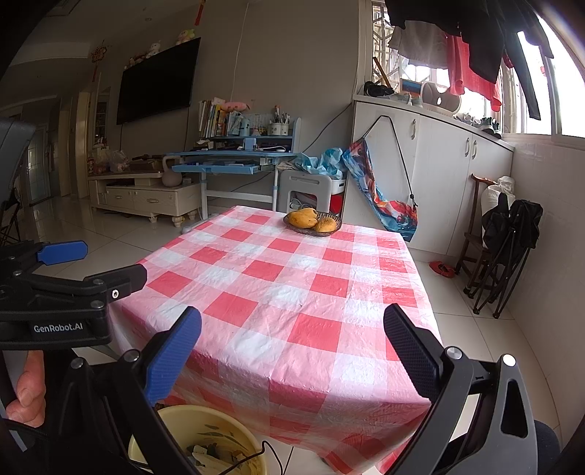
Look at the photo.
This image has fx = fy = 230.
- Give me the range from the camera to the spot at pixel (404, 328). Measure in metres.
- That's 0.085 metres.
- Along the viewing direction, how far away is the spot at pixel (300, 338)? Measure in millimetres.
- It's roughly 239 millimetres from the lens.
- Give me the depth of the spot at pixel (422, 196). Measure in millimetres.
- That's 1199 millimetres.
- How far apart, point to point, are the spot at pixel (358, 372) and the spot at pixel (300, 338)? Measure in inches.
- That's roughly 3.0 inches.
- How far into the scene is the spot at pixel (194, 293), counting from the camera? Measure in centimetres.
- Its depth is about 28.8 centimetres.
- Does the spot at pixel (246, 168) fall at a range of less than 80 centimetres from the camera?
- No
